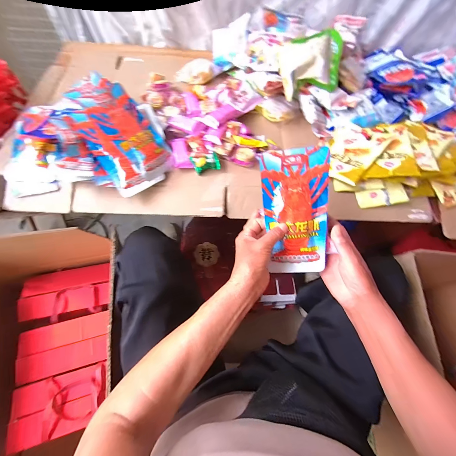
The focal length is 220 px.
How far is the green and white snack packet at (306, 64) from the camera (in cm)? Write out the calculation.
Opposite edges: (328, 28), (328, 91)
Actual size ≈ 14.8 cm
Size in pixels = 91 - 28 = 63 px
Distance from the camera = focal length * actual size / size in pixels = 220 * 14.8 / 63 = 51.7 cm
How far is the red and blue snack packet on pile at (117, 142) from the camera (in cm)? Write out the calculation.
Opposite edges: (84, 79), (151, 186)
Actual size ≈ 26.1 cm
Size in pixels = sqrt((151 - 84)^2 + (186 - 79)^2) = 126 px
Distance from the camera = focal length * actual size / size in pixels = 220 * 26.1 / 126 = 45.6 cm
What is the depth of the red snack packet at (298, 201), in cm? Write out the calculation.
Opposite edges: (294, 148), (294, 272)
Actual size ≈ 19.8 cm
Size in pixels = 272 - 148 = 124 px
Distance from the camera = focal length * actual size / size in pixels = 220 * 19.8 / 124 = 35.1 cm
